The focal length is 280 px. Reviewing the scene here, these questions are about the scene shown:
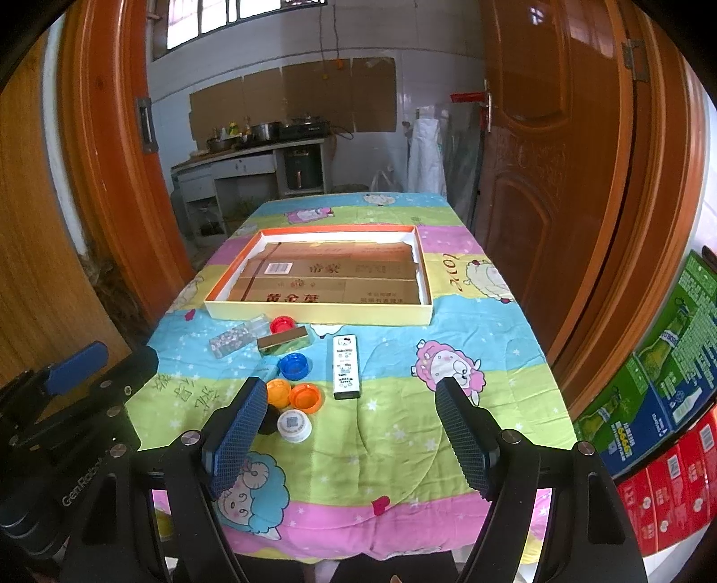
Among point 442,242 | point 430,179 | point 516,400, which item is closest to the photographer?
point 516,400

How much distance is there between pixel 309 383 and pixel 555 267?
0.66m

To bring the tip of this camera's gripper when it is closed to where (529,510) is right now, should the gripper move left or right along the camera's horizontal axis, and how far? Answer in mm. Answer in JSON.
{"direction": "right", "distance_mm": 41}

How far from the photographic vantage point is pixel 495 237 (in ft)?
3.24

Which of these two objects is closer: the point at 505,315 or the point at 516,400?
the point at 516,400

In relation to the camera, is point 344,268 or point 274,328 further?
point 344,268

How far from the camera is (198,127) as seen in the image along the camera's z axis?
1809mm

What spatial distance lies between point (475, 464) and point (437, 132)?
162.4 cm

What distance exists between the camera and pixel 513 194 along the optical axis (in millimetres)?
784

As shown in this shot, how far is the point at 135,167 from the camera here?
274mm

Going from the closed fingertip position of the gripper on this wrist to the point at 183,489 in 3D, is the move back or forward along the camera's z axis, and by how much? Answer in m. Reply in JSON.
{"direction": "back", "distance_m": 0.078}

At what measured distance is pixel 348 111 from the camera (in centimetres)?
178.6

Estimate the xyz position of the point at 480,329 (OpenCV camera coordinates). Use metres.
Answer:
(0.157, 0.027, 0.317)

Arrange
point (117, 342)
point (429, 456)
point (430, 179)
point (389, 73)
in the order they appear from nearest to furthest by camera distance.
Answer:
point (429, 456) < point (117, 342) < point (430, 179) < point (389, 73)

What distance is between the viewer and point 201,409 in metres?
0.25

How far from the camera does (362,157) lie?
6.578ft

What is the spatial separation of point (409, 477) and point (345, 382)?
0.356 feet

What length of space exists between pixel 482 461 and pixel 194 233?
248.8cm

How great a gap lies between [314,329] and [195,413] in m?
0.17

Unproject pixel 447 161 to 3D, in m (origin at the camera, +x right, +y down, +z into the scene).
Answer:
(0.617, -0.960, 1.571)

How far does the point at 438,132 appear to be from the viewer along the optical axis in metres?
1.26

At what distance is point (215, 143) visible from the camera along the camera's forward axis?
5.203ft

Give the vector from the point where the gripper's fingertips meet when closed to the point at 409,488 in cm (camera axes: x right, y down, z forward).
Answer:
(4.4, 10.9, 5.6)

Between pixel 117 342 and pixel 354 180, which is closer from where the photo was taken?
pixel 117 342

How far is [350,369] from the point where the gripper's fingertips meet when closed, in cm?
14.5

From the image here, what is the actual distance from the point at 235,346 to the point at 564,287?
0.69 meters

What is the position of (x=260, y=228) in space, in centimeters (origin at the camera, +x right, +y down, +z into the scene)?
(-22.0, -18.7, 61.0)
